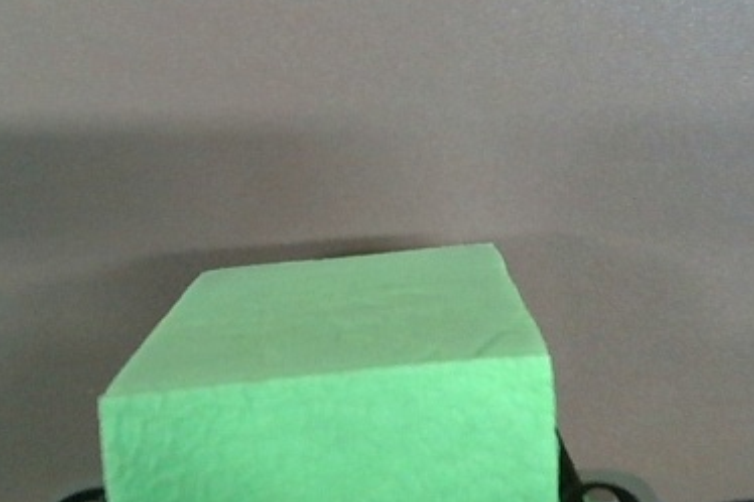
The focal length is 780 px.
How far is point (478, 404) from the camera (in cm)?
11.1
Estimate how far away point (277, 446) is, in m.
0.111
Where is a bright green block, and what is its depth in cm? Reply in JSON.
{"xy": [345, 396], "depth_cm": 11.1}
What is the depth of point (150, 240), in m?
0.204
